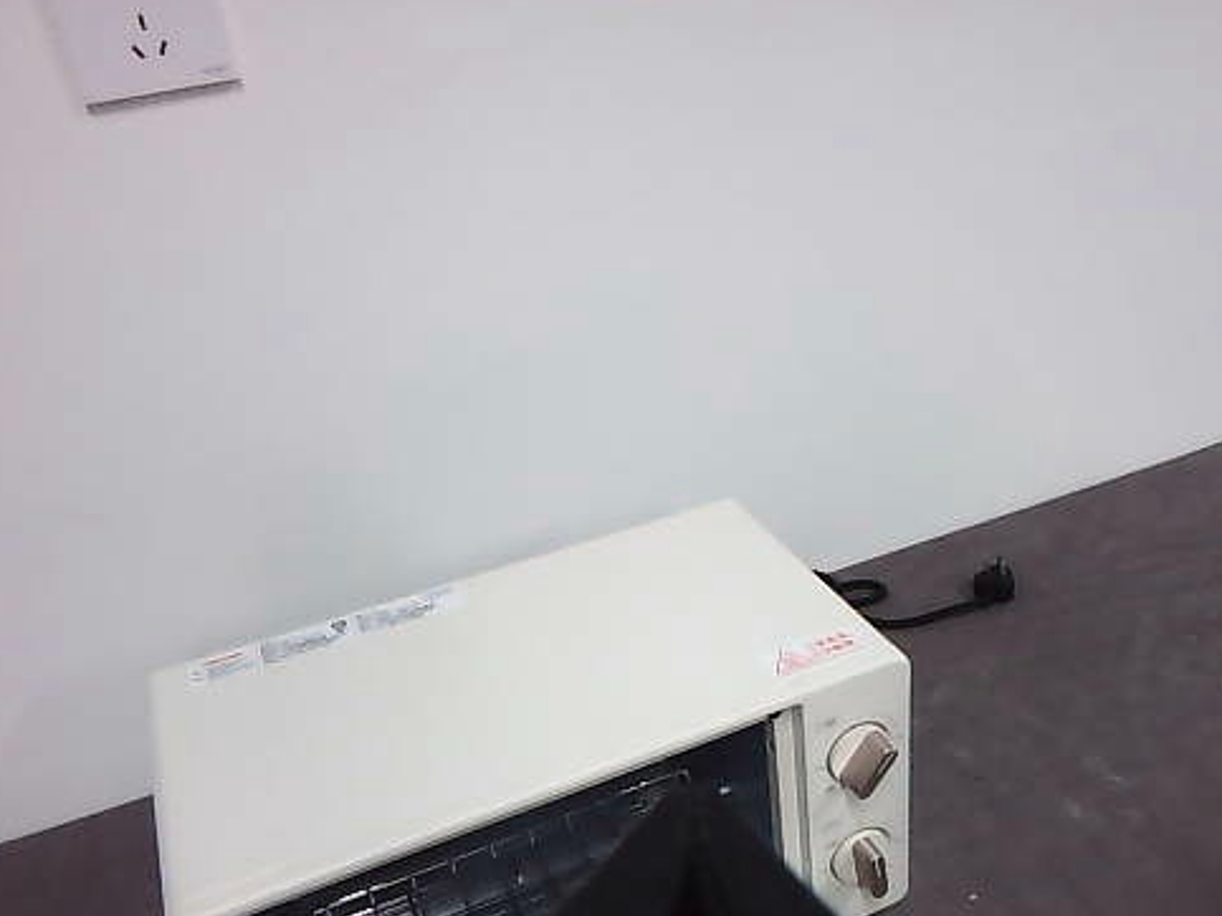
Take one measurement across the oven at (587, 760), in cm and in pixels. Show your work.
Physical span ≈ 35.9 cm
Edges: (159, 864), (912, 683)
Span in pixels = √((912 - 159)² + (864 - 683)²) = 774 px
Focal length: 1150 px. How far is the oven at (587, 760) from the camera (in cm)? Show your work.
Distance from the camera = focal length × physical span / span in pixels = 1150 × 35.9 / 774 = 53.3 cm
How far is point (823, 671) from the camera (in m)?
0.568
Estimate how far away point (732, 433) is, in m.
0.923
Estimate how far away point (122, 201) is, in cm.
68.0
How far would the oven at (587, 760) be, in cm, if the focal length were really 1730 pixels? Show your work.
Distance from the camera = focal length × physical span / span in pixels = 1730 × 35.9 / 774 = 80.2 cm
